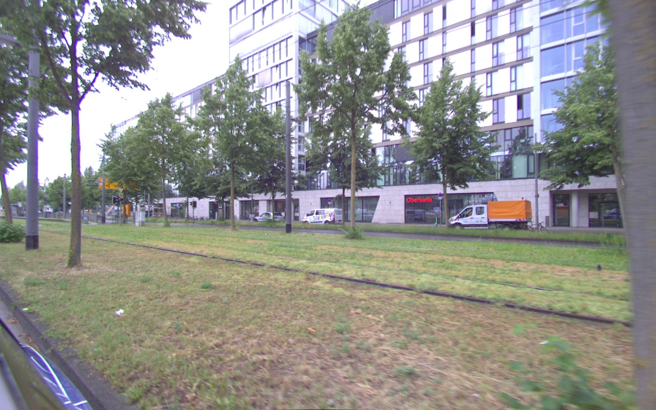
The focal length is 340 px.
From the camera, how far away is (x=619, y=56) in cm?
164

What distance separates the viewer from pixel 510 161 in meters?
34.6

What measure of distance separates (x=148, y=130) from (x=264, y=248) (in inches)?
809

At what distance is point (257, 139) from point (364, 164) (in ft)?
40.9

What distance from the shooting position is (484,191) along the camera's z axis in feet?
118

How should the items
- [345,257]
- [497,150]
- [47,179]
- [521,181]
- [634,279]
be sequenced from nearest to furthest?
1. [634,279]
2. [345,257]
3. [497,150]
4. [521,181]
5. [47,179]

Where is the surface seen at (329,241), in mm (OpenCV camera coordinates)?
(288, 1709, 15896)

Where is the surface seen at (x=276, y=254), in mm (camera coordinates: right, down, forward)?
(-1463, 1555, 10703)

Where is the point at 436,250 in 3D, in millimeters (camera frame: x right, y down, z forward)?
(3874, 1550, 11614)

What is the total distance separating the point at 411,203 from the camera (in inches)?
1629

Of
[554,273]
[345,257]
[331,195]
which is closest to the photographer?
[554,273]

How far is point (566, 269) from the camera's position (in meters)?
7.65

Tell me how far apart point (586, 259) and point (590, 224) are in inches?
1148

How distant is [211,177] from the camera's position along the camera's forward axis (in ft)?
141

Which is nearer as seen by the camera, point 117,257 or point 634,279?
point 634,279

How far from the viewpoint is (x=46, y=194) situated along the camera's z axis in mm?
62030

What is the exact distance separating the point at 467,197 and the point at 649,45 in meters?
38.9

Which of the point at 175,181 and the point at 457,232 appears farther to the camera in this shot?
the point at 175,181

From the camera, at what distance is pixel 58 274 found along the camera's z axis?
729 centimetres

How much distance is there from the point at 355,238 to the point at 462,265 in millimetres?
7724

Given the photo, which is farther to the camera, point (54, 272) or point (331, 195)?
point (331, 195)

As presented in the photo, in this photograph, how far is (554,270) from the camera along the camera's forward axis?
757 centimetres

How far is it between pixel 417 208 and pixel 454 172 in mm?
19284
